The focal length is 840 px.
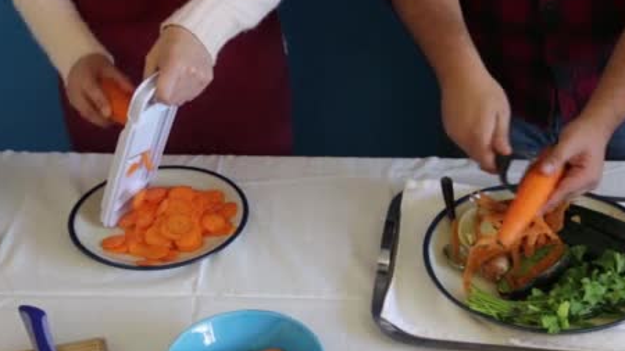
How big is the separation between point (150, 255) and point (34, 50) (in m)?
1.02

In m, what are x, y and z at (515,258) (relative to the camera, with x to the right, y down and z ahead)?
(0.26, 0.11, 1.05)

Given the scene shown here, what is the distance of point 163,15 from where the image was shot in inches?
56.1

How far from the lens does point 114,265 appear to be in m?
1.13

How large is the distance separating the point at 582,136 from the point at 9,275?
2.57 ft

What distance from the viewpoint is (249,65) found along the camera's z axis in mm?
1490

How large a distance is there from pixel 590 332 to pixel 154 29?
2.87 feet

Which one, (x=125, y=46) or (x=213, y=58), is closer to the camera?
(x=213, y=58)

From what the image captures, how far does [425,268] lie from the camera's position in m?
1.09

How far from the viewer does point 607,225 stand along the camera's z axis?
107 centimetres

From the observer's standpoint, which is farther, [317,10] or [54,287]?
[317,10]

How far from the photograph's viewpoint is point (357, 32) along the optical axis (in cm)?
184

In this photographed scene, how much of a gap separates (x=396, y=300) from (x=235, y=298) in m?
0.21

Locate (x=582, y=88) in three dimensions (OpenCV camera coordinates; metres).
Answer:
(0.44, -0.14, 1.36)

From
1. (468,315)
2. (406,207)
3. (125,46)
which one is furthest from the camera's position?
(125,46)

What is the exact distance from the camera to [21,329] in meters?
1.07

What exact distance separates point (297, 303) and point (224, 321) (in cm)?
12

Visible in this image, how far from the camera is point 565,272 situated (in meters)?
1.03

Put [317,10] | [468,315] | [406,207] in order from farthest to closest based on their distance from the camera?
[317,10]
[406,207]
[468,315]

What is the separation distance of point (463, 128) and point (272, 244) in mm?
313

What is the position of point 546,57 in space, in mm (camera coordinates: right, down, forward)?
(381, -192, 1351)

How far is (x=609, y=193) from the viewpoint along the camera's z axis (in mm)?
1222

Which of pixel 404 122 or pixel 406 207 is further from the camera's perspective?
pixel 404 122
